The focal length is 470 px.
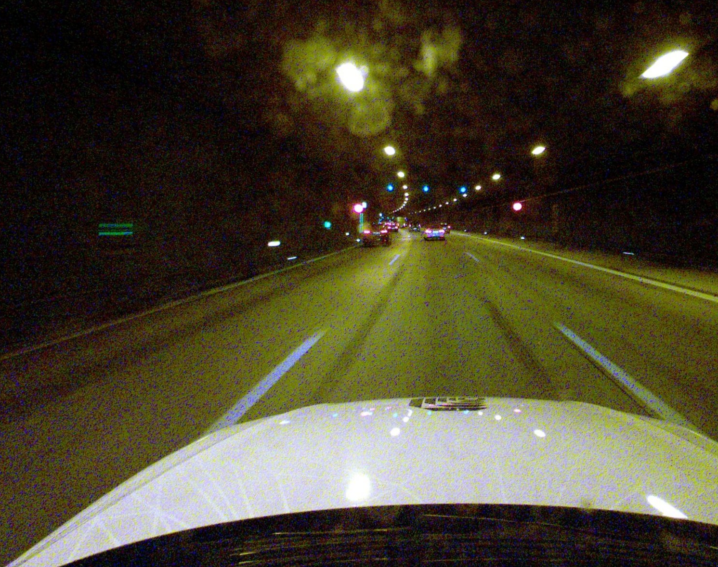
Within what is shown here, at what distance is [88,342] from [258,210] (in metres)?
12.6

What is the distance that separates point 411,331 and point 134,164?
8.31m

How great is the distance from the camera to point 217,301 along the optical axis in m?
10.2

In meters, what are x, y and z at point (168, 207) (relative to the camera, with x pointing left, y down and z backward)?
(4.80, -2.02, -12.98)

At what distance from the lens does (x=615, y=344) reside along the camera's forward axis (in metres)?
5.42

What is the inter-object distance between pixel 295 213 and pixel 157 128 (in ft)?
40.1

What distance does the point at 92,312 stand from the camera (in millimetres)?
9034

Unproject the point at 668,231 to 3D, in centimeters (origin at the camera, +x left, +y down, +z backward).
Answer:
(-1205, -190, -1635)

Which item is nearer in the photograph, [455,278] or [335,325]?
[335,325]

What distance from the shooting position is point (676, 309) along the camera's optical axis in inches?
284

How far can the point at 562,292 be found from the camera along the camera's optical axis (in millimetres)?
9572

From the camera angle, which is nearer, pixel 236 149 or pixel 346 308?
pixel 346 308

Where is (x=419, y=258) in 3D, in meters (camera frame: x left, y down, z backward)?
(-2.73, -1.06, -20.28)

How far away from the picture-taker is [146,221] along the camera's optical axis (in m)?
12.1

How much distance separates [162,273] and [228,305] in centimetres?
416

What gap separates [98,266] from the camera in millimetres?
10717

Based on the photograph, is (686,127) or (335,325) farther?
(686,127)

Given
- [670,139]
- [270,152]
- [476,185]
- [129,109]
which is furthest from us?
[476,185]

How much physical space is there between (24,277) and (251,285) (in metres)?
4.68

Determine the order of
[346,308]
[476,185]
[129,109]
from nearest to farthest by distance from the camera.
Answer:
[346,308]
[129,109]
[476,185]

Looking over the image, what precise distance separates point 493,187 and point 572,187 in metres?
14.4

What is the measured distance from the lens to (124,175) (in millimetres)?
11140

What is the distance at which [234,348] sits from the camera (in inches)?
248
